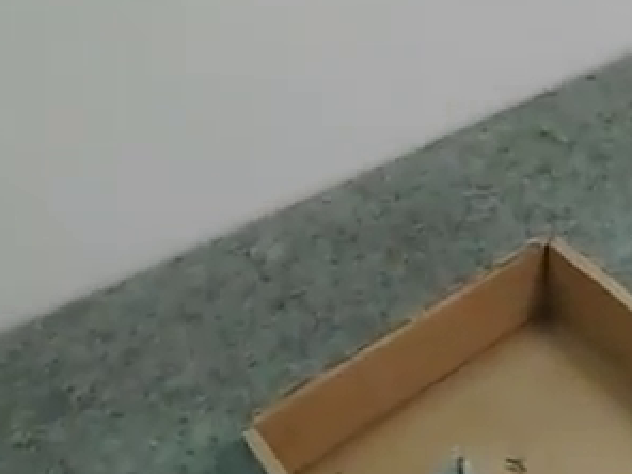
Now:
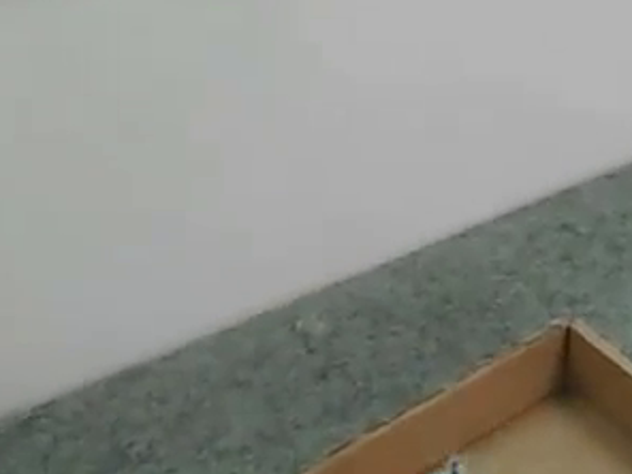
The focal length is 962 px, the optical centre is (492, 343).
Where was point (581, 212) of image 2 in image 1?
[561, 117]
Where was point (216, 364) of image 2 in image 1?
[162, 296]
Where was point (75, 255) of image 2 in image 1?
out of view
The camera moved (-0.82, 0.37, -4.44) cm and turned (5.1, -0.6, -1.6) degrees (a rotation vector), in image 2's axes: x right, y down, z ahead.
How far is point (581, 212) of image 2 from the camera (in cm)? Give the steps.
In image 1: (561, 117)
Lens distortion: small
With the camera's turn undone = (561, 117) rotated by (-5.1, 0.6, 1.6) degrees = (575, 208)
Parallax in x = 575 - 581 = -6 px, too small to triangulate
Estimated depth ≈ 58.9 cm
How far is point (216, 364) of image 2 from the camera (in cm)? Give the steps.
In image 1: (162, 296)
Lens distortion: small
With the camera's turn undone = (162, 296) rotated by (-5.1, 0.6, 1.6) degrees = (174, 373)
Parallax in x = 174 - 216 = -42 px
Pixels from centre = 174 - 492 = -318 px
Depth = (focal length · move right - pixels from centre · move ahead) / parallax = (962 · (-0.82) - (-318) · (-4.44)) / (-42) = (-788.84 - 1411.92) / (-42) = -2200.76 / (-42) = 52.4 cm
